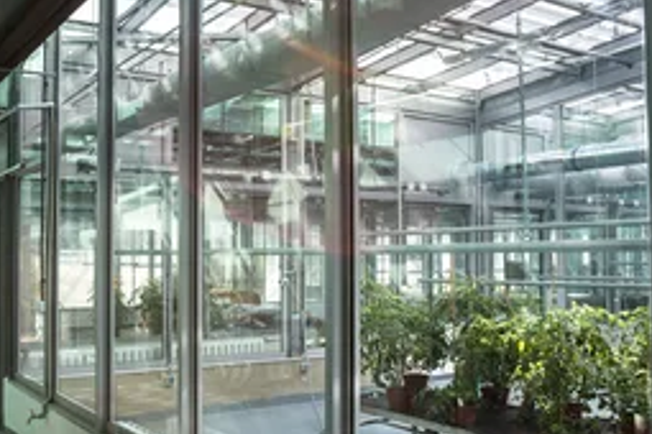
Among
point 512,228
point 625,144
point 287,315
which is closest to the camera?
point 625,144

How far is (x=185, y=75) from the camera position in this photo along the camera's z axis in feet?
10.3

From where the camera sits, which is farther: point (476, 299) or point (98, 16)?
point (98, 16)

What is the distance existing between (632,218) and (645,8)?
487mm

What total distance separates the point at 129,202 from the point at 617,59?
2.67 m

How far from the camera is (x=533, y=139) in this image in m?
2.21

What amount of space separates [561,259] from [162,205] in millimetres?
2035

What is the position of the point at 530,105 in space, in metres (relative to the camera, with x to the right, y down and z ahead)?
(0.59, -0.32, 2.19)

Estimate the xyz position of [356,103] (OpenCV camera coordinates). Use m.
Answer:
(0.08, -0.35, 2.25)

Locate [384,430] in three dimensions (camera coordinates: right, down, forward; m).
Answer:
(0.21, 0.81, 2.69)

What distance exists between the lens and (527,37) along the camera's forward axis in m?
2.28

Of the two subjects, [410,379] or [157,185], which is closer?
[410,379]

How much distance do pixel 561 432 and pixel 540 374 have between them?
0.21 metres

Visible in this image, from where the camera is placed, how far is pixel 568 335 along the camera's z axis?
92.9 inches

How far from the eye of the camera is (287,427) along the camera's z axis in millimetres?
2559

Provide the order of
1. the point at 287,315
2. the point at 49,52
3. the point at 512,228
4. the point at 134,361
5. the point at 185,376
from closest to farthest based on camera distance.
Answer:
1. the point at 512,228
2. the point at 287,315
3. the point at 185,376
4. the point at 134,361
5. the point at 49,52

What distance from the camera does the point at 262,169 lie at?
2817mm

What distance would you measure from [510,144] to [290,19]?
0.90 m

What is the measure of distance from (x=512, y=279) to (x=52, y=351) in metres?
3.33

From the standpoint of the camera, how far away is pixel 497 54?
7.77 feet

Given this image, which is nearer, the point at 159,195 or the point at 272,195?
the point at 272,195

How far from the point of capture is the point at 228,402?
2949mm

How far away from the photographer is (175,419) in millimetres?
3243
